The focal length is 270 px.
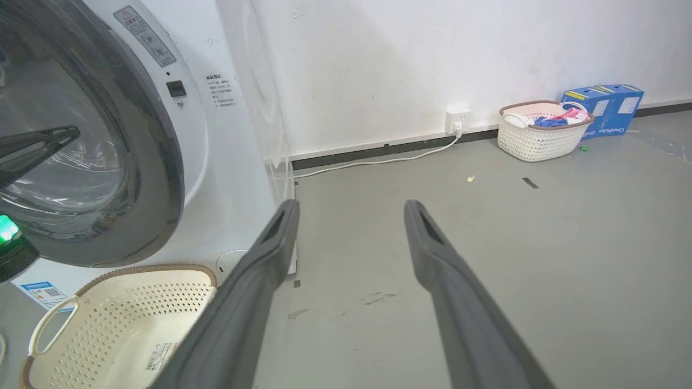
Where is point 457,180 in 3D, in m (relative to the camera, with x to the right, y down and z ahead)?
(0.407, -0.045, 0.955)

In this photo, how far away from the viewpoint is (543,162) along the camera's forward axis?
0.98 m

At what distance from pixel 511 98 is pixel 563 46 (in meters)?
0.25

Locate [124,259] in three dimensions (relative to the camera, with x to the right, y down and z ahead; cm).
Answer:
(-39.5, 11.9, 46.1)

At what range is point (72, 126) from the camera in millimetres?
411

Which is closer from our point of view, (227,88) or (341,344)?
(227,88)

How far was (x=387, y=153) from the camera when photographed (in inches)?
43.89

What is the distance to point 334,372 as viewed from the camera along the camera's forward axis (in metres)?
0.50

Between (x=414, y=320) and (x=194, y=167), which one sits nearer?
(x=194, y=167)

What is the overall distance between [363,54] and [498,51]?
51.0 cm

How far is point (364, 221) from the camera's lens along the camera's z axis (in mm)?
830

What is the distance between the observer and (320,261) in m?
0.72

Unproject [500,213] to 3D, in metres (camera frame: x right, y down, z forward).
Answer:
(0.474, 0.062, 0.799)

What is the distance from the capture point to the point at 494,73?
1004 mm

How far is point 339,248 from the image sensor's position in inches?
29.59

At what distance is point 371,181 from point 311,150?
0.28 m

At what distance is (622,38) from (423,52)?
2.817 ft

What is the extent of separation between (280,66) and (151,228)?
65.8 centimetres

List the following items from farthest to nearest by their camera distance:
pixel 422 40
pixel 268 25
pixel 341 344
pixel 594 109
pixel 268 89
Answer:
pixel 594 109 → pixel 422 40 → pixel 268 25 → pixel 268 89 → pixel 341 344

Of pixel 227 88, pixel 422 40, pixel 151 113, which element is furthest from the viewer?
pixel 422 40

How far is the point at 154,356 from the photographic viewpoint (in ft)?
1.77

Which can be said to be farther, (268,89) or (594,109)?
(594,109)

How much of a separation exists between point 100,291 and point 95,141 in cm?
32.3
